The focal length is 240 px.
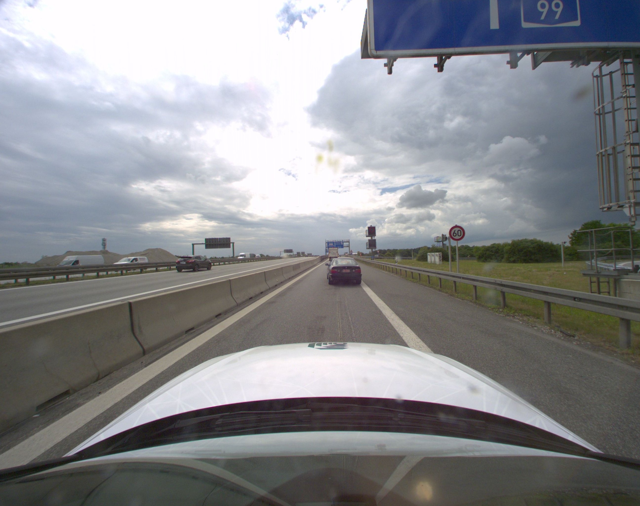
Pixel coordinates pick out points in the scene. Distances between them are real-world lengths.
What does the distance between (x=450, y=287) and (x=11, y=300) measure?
16878 millimetres

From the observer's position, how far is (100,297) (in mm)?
9184

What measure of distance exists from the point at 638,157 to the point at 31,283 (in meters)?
25.5

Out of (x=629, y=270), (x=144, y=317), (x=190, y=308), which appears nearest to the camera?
(x=144, y=317)

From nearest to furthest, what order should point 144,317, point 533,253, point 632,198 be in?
point 144,317 < point 632,198 < point 533,253

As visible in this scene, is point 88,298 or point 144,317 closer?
point 144,317

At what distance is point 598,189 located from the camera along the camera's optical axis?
20.3 ft

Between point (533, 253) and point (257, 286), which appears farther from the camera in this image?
point (533, 253)

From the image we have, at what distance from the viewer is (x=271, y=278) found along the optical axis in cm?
1169

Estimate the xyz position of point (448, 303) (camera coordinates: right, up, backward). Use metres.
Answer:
(3.74, -1.53, -7.23)

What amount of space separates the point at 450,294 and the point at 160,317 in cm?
884

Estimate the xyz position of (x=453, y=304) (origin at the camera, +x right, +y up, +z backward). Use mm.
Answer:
(3798, -1527, -7057)

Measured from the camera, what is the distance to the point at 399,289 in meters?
10.0

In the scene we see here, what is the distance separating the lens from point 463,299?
25.8 ft

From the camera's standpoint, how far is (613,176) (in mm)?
5962

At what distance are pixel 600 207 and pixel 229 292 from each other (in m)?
10.4

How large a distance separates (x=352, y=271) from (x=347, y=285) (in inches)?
35.8

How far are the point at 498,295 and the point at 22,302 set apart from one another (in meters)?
15.5

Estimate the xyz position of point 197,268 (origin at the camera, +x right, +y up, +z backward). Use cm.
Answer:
(-1235, -165, -2324)

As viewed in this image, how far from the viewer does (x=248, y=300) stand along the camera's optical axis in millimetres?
8015

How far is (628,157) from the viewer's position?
5786 mm

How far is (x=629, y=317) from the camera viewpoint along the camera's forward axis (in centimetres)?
359

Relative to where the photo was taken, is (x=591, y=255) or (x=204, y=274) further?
(x=204, y=274)
